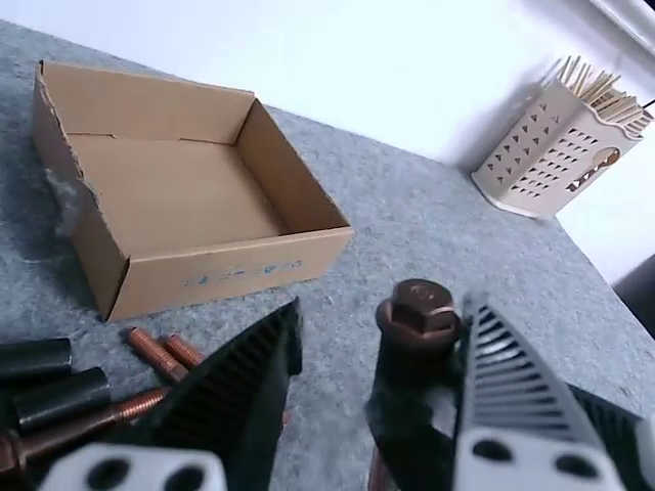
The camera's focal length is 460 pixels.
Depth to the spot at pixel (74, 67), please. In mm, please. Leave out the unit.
276
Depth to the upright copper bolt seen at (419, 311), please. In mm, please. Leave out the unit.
114
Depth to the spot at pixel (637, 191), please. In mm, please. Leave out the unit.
752
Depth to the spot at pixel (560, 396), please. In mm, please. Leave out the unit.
85
